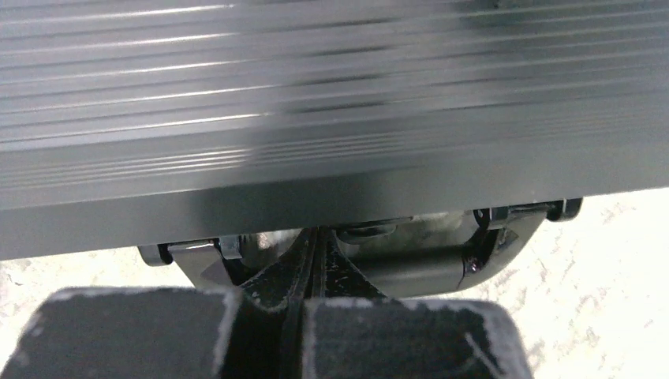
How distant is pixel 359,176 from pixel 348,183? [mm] 3 mm or so.
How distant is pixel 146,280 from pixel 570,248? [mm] 214 mm or so.
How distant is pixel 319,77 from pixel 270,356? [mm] 47 mm or so.
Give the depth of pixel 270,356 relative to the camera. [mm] It's about 50 mm away.
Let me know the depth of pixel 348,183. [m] Its depth is about 0.067 m.
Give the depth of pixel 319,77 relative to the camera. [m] Roughly 0.061 m.
